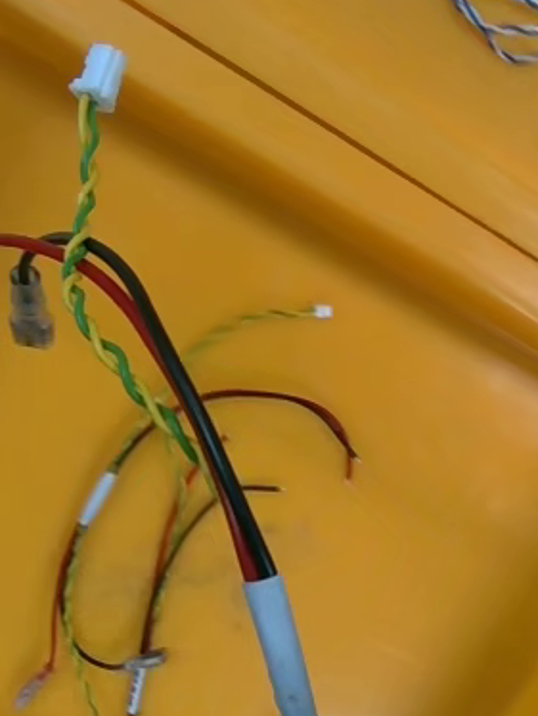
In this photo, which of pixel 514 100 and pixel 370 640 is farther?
pixel 370 640

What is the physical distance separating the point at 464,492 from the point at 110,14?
0.204 m

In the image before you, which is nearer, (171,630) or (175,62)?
(175,62)

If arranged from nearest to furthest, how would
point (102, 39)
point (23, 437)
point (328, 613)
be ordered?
point (102, 39) → point (23, 437) → point (328, 613)

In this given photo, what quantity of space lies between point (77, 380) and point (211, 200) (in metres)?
0.079

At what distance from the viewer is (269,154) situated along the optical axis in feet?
0.671

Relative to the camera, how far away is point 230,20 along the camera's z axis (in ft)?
0.654

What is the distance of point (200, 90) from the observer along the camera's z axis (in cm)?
20.1

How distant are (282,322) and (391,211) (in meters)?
0.078

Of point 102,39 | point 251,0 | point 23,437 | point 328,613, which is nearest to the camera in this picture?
point 102,39

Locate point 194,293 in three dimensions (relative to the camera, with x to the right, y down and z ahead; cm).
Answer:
(-2.6, -2.2, 27.2)

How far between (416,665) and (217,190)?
206mm

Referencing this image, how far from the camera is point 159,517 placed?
287 millimetres

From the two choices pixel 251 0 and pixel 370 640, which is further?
pixel 370 640

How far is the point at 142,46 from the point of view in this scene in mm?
198

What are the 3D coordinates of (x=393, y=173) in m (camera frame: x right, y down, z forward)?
(0.034, -0.050, 0.208)

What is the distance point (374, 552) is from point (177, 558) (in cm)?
7.8

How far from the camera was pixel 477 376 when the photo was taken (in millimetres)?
284

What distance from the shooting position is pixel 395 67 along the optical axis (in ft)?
0.861

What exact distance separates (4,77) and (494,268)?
168mm

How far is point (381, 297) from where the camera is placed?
0.276 m

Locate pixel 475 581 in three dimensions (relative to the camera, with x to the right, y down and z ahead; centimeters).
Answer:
(8.5, 9.2, 30.0)

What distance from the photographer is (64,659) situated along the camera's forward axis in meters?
0.295
